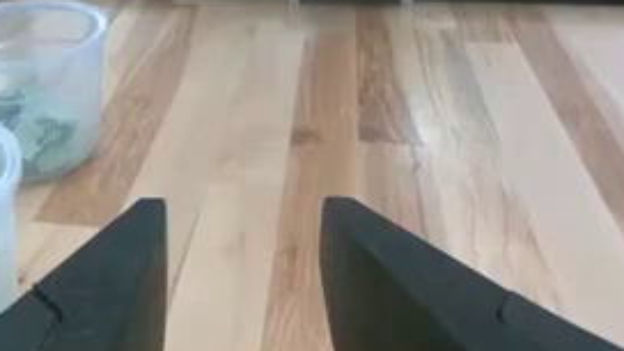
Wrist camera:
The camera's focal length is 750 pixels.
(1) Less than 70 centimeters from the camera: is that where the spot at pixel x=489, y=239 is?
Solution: yes
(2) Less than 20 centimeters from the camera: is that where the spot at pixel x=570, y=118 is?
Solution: no
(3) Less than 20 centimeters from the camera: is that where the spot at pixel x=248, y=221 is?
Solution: no
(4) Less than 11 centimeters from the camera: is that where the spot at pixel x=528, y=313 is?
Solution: yes
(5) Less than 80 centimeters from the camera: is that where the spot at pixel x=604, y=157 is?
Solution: yes
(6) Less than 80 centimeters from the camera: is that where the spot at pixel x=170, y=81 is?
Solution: yes
